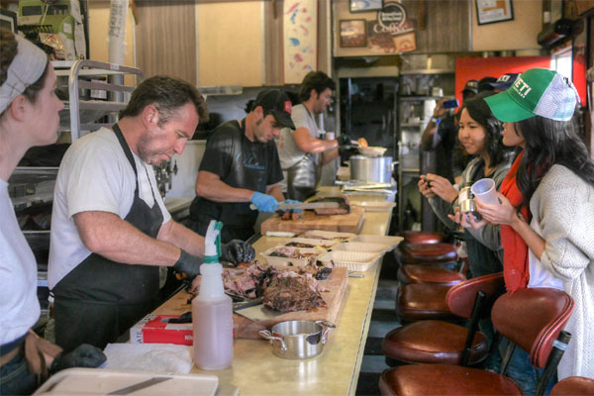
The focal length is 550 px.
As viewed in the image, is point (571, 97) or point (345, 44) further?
point (345, 44)

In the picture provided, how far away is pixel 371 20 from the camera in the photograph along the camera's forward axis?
7.78 meters

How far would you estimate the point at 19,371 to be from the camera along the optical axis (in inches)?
50.6

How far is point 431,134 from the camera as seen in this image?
17.9 feet

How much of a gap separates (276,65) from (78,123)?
4.99 m

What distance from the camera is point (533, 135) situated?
222cm

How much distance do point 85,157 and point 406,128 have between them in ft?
21.7

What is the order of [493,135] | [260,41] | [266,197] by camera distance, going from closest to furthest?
[493,135] → [266,197] → [260,41]

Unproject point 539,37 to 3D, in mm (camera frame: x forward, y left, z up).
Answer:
(7117, -3150, 2093)

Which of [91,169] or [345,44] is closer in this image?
[91,169]

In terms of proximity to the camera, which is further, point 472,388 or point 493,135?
point 493,135

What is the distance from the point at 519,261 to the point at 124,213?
5.30 ft

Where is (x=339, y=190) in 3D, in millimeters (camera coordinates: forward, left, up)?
(5602, -431, 76)

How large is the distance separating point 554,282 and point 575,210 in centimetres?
33

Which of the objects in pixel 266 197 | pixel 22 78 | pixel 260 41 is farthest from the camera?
pixel 260 41

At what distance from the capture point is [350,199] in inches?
190

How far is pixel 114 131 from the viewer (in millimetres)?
2234

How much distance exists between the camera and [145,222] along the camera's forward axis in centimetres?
230

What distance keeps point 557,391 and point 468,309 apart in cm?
73

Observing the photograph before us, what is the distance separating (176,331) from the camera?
173cm

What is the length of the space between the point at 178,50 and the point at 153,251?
20.3 ft

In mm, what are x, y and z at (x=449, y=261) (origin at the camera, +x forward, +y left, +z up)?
(4184, -1170, -488)

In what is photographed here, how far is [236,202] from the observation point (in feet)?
12.4
